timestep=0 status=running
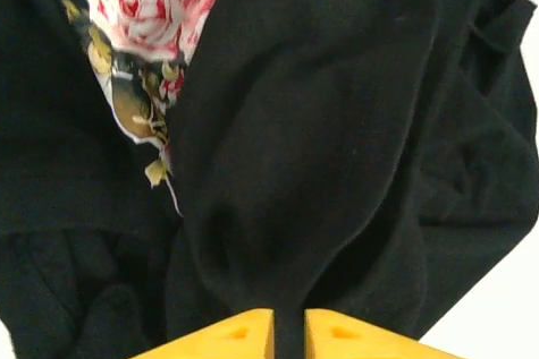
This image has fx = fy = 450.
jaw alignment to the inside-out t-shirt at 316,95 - 1.0 centimetres to the right; 2.4 centimetres up
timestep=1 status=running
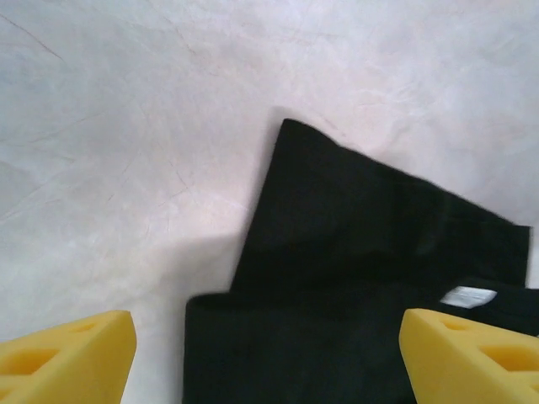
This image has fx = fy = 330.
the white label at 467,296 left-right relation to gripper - right
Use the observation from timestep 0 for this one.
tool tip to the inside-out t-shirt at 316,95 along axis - 8.6 centimetres
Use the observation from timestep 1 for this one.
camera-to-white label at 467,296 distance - 19.9 centimetres
